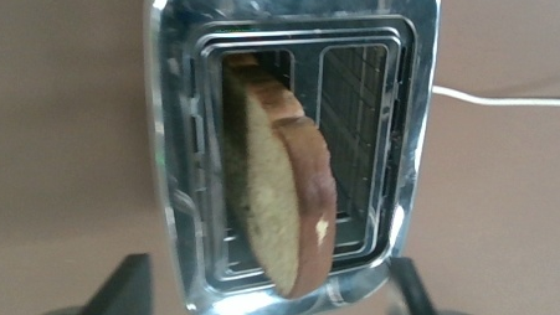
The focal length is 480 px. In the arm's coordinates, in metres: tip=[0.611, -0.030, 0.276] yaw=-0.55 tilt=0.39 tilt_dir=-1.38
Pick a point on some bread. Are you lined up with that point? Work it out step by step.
Bread: pixel (280, 179)
Going straight down, the gripper lands at: (229, 136)
Offset right in the picture ≈ 0.017 m
Offset up in the picture ≈ -0.003 m
Picture right, in the arm's axes = (cos(yaw), sin(yaw)) = (cos(-0.55), sin(-0.55)) = (0.853, -0.523)
Picture up, in the arm's axes = (-sin(yaw), cos(yaw)) = (0.523, 0.853)
Move = offset right * picture right + offset up * picture up = 0.017 * (0.853, -0.523) + (-0.003) * (0.523, 0.853) = (0.013, -0.011) m
Goal = tip + move = (0.611, -0.030) + (0.013, -0.011) = (0.624, -0.041) m
Length of the move = sqrt(0.013^2 + (-0.011)^2) = 0.017 m
Lined up (within 0.02 m)? 0.017 < 0.02, so yes
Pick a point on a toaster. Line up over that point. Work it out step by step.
Toaster: pixel (332, 1)
Going straight down, the gripper lands at: (229, 136)
Offset right in the picture ≈ 0.054 m
Offset up in the picture ≈ 0.072 m
Picture right, in the arm's axes = (cos(yaw), sin(yaw)) = (cos(-0.55), sin(-0.55)) = (0.853, -0.523)
Picture up, in the arm's axes = (-sin(yaw), cos(yaw)) = (0.523, 0.853)
Move = offset right * picture right + offset up * picture up = 0.054 * (0.853, -0.523) + 0.072 * (0.523, 0.853) = (0.084, 0.033) m
Goal = tip + move = (0.611, -0.030) + (0.084, 0.033) = (0.695, 0.003) m
Length of the move = sqrt(0.084^2 + 0.033^2) = 0.090 m
Lined up before the move (within 0.02 m)? 0.090 >= 0.02, so no
